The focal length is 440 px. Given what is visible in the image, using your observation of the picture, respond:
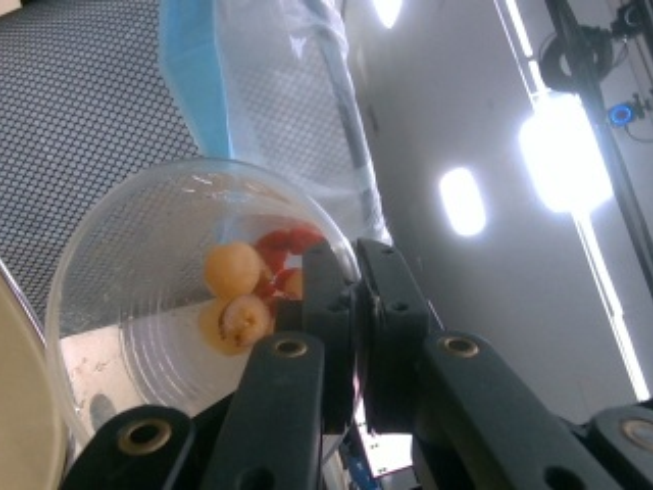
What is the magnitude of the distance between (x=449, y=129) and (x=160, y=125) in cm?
267.2

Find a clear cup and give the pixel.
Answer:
[190, 284]

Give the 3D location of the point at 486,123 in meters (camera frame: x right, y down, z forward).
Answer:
(0.864, -0.657, 2.438)

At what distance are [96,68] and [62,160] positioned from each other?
0.045 metres

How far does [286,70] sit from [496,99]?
2.424 m

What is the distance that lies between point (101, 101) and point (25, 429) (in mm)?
138

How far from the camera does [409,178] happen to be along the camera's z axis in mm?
3103

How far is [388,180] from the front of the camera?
10.777 feet

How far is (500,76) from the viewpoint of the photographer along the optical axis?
2262 millimetres

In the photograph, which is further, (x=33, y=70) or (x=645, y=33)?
(x=645, y=33)

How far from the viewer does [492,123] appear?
2407mm

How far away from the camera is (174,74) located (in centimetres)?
16.9

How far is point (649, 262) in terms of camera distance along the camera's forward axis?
70.62 inches

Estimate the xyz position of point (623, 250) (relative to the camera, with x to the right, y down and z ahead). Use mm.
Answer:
(1350, 24, 2075)

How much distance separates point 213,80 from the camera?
164 mm

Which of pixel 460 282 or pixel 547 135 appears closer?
pixel 547 135

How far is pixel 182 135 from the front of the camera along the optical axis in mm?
199
